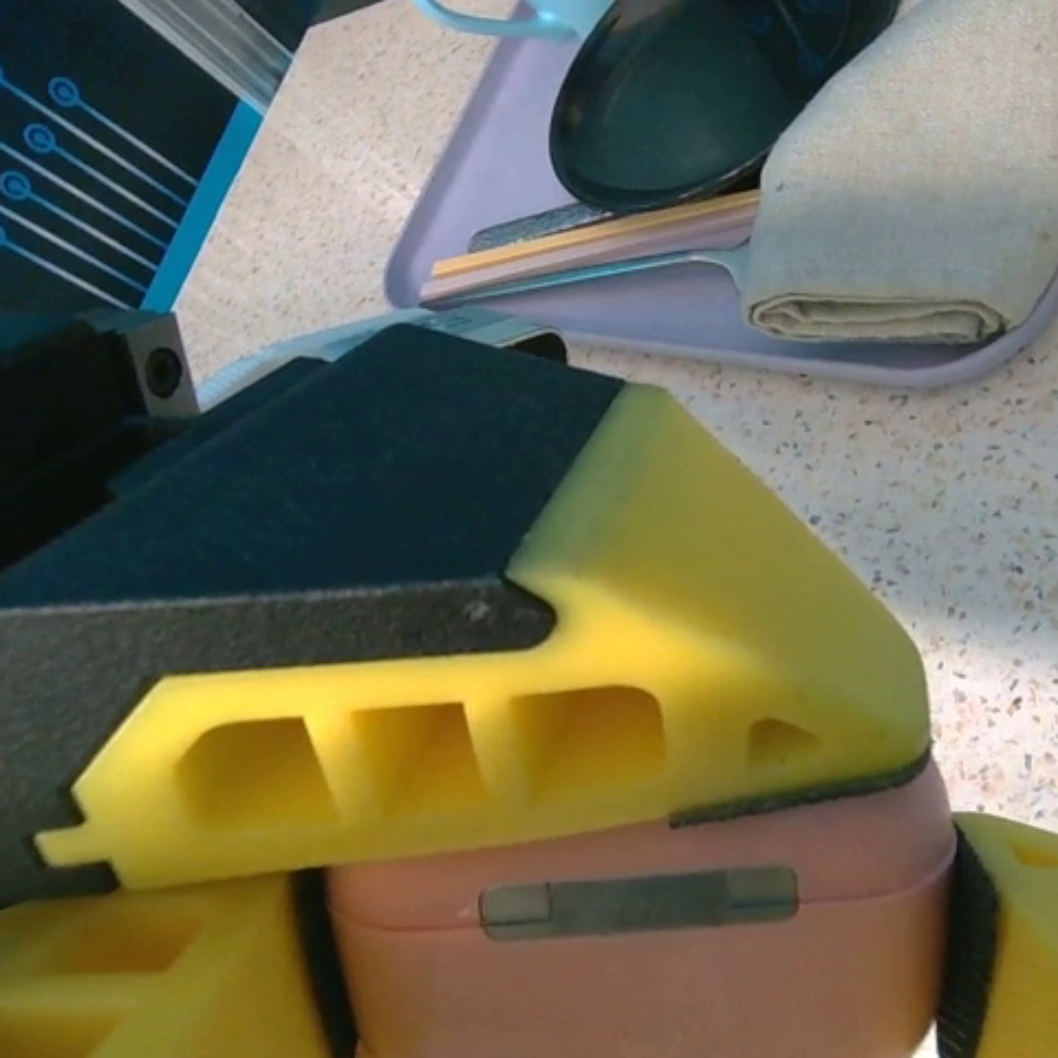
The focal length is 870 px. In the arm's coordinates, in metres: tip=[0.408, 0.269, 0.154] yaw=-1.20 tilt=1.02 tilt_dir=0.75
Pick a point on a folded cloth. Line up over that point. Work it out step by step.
Folded cloth: pixel (940, 179)
Going straight down, the gripper lands at: (646, 858)
Error right in the picture ~ 0.034 m
Error up in the picture ~ 0.181 m
Picture right, in the arm's axes = (cos(yaw), sin(yaw)) = (cos(-1.20), sin(-1.20)) = (0.362, -0.932)
Picture up, in the arm's axes = (-sin(yaw), cos(yaw)) = (0.932, 0.362)
Move = error right * picture right + error up * picture up = 0.034 * (0.362, -0.932) + 0.181 * (0.932, 0.362) = (0.181, 0.034) m
Target = tip + move = (0.408, 0.269) + (0.181, 0.034) = (0.589, 0.303) m
Length of the move = sqrt(0.181**2 + 0.034**2) = 0.184 m
Lined up already (within 0.02 m)? 0.184 >= 0.02, so no
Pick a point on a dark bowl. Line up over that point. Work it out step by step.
Dark bowl: pixel (697, 91)
Going straight down, the gripper lands at: (646, 858)
Error right in the picture ~ -0.045 m (measured parallel to the ground, though from here the point appears right of the landing spot)
Error up in the picture ~ 0.292 m
Picture right, in the arm's axes = (cos(yaw), sin(yaw)) = (cos(-1.20), sin(-1.20)) = (0.362, -0.932)
Picture up, in the arm's axes = (-sin(yaw), cos(yaw)) = (0.932, 0.362)
Move = error right * picture right + error up * picture up = -0.045 * (0.362, -0.932) + 0.292 * (0.932, 0.362) = (0.256, 0.148) m
Target = tip + move = (0.408, 0.269) + (0.256, 0.148) = (0.664, 0.417) m
Length of the move = sqrt(0.256**2 + 0.148**2) = 0.296 m
Lined up already (within 0.02 m)? 0.296 >= 0.02, so no
